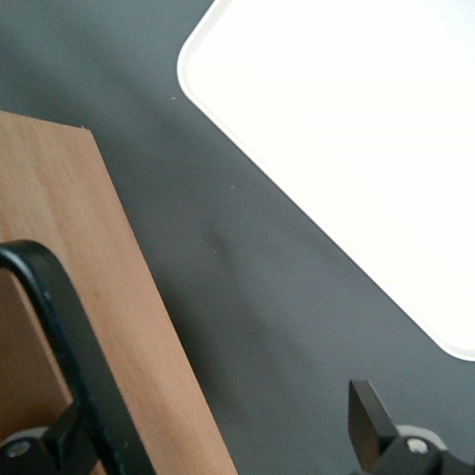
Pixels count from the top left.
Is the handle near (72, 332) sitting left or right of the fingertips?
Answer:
left
